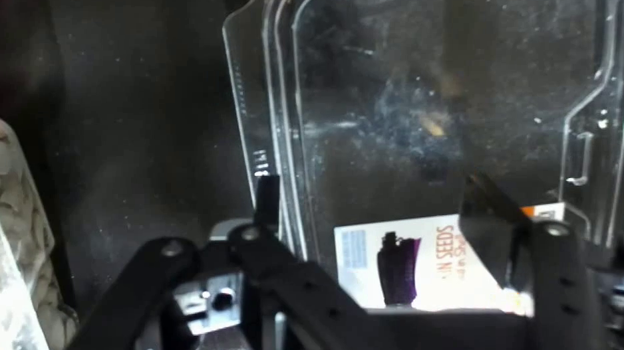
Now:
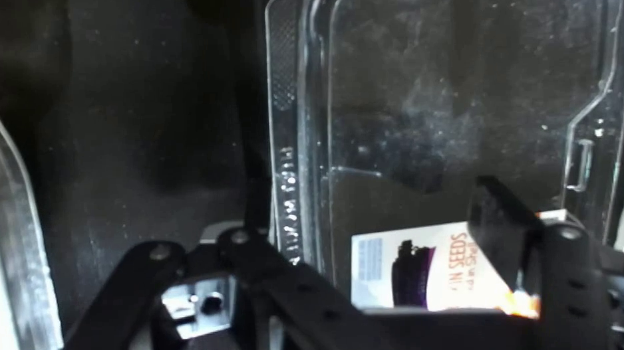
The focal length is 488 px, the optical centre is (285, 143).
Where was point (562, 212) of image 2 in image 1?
[560, 205]
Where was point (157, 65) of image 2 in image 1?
[138, 80]
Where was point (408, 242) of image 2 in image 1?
[391, 234]
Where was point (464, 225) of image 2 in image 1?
[451, 219]
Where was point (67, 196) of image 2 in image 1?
[75, 192]
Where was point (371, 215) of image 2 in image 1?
[352, 209]
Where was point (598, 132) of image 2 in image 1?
[602, 123]
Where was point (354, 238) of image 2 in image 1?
[337, 230]
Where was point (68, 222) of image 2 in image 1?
[79, 214]
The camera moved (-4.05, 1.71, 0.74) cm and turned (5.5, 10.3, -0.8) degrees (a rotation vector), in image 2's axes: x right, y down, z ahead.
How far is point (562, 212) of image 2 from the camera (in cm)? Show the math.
Same point in image 1: (560, 205)
Lens distortion: small
With the camera's turn undone = (560, 205) rotated by (-5.5, -10.3, 0.8) degrees = (456, 250)
Parallax in x = 456 - 562 = -106 px
Pixels from centre = 456 - 285 = 171 px
Depth = (focal length * move right - pixels from centre * move ahead) / parallax = (488 * (-4.05) - 171 * 0.74) / (-106) = (-1976.4 - 126.54) / (-106) = -2102.94 / (-106) = 19.8 cm
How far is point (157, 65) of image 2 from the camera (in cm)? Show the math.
Same point in image 1: (138, 80)
Lens distortion: small
With the camera's turn undone = (138, 80) rotated by (-5.5, -10.3, 0.8) degrees = (38, 122)
Parallax in x = 38 - 157 = -119 px
Pixels from centre = 38 - 285 = -247 px
Depth = (focal length * move right - pixels from centre * move ahead) / parallax = (488 * (-4.05) - (-247) * 0.74) / (-119) = (-1976.4 - (-182.78)) / (-119) = -1793.62 / (-119) = 15.1 cm
